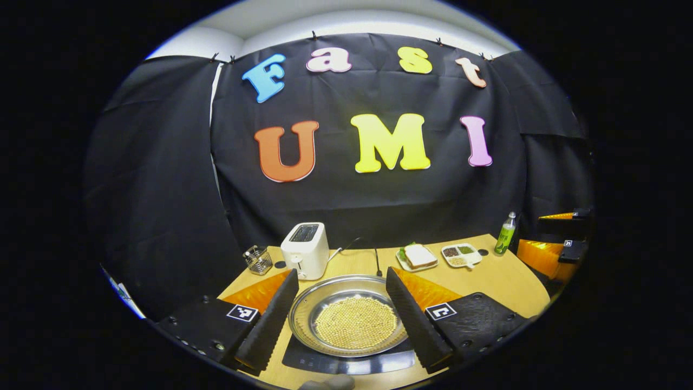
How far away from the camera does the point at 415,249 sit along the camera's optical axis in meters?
0.615

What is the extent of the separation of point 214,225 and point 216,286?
14.99 inches

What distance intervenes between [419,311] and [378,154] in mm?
725

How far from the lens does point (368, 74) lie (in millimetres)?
621

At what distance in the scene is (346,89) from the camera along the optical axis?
65.1cm

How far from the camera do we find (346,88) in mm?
650

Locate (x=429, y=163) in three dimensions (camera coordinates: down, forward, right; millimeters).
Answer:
(-174, 715, 388)

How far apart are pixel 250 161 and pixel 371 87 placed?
697mm

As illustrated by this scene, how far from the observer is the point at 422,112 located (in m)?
0.662

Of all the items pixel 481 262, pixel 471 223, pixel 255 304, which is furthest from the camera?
pixel 471 223

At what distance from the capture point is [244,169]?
74.1cm

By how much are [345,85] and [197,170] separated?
2.708 feet

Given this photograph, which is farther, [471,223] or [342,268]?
[471,223]

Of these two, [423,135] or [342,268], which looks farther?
[423,135]

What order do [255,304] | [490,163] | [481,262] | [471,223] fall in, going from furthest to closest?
[471,223] → [490,163] → [481,262] → [255,304]

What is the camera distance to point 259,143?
28.32 inches

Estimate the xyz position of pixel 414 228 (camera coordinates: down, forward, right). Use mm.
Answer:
(173, 774, 337)

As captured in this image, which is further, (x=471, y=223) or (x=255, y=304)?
(x=471, y=223)

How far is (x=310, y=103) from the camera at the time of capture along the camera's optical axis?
2.216 feet

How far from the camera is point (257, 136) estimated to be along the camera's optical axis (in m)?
0.709

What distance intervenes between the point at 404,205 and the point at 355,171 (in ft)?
0.931

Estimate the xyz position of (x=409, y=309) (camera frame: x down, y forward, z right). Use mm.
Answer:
(79, 81, 41)

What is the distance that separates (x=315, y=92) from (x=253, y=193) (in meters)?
0.624
